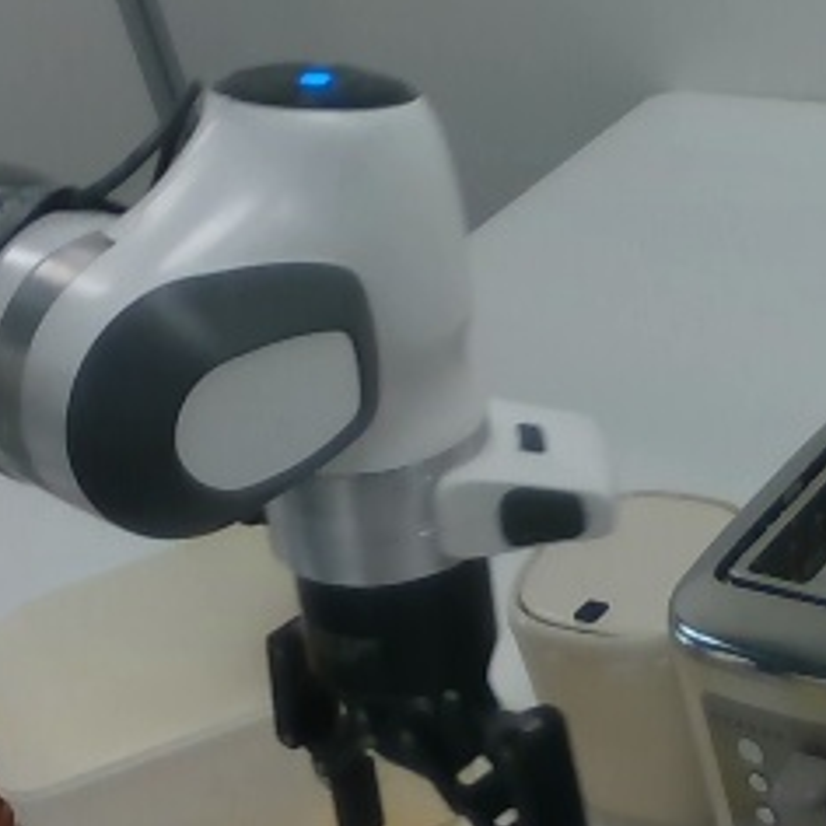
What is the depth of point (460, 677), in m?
0.800
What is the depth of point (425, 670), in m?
0.791
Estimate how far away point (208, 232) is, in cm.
66.8
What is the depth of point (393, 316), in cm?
71.4
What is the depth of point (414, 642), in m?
0.784
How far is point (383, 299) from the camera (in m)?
0.709
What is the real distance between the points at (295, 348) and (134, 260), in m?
0.056
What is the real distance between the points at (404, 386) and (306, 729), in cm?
21.7
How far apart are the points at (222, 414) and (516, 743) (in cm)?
19.7
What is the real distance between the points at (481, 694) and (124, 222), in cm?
23.6
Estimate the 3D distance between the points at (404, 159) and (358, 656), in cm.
19.3
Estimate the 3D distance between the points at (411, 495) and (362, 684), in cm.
8.7
